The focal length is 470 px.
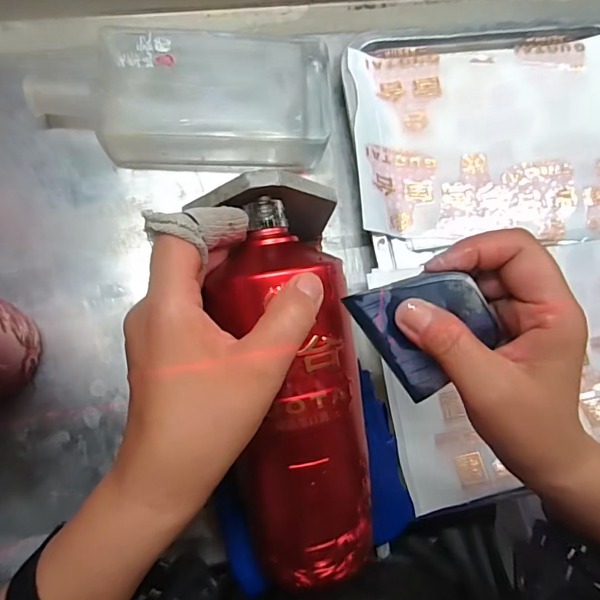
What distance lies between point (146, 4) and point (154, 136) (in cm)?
16.0

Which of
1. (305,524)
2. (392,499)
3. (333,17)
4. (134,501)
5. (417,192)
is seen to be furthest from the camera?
(333,17)

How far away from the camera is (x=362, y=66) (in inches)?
15.66

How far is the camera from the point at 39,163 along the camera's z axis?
36.9 centimetres

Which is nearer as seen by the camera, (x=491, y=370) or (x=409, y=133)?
(x=491, y=370)

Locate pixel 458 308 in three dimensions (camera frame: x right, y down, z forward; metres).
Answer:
(0.078, 0.004, 0.229)

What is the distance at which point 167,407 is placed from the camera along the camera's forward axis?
20.1 centimetres

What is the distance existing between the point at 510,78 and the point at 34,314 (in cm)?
44.9

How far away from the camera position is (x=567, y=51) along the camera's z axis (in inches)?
16.93

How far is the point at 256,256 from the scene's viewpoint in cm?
26.4

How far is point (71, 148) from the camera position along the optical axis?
1.219ft

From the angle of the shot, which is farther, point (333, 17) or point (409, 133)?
point (333, 17)

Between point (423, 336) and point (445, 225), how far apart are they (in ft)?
0.67

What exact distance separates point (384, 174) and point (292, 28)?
180mm

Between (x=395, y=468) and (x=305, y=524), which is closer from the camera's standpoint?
(x=305, y=524)

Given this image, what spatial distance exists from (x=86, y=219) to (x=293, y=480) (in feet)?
0.84

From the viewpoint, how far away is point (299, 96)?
1.172ft

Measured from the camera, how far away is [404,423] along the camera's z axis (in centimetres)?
34.5

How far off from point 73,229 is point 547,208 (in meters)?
0.40

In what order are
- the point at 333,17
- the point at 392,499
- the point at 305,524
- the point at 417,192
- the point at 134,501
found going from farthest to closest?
the point at 333,17 → the point at 417,192 → the point at 392,499 → the point at 305,524 → the point at 134,501

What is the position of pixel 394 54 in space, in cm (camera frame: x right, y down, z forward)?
(8.3, -21.5, 40.9)

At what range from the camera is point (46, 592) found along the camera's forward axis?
0.21m

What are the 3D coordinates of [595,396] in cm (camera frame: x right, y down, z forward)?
(24.4, 8.0, 38.5)
